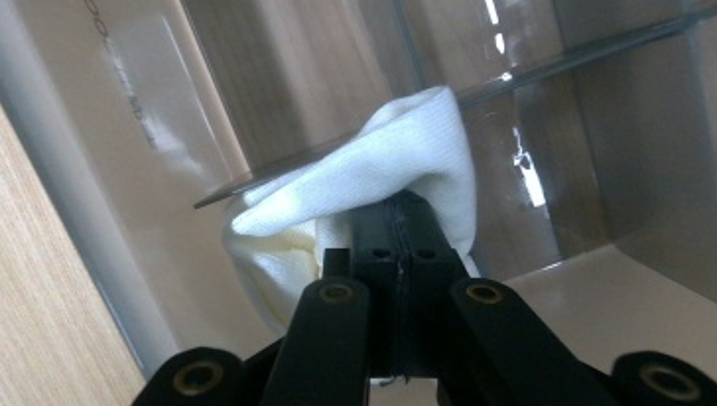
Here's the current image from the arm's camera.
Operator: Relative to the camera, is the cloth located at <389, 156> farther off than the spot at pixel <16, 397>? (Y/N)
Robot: N
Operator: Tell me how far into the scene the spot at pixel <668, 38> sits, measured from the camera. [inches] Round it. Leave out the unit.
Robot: 6
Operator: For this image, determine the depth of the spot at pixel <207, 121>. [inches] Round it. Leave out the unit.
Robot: 6
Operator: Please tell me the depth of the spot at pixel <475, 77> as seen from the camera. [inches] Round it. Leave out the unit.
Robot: 6
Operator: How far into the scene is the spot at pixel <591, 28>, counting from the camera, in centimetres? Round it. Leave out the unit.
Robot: 14
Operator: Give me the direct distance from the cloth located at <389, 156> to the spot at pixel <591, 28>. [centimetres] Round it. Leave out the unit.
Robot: 9
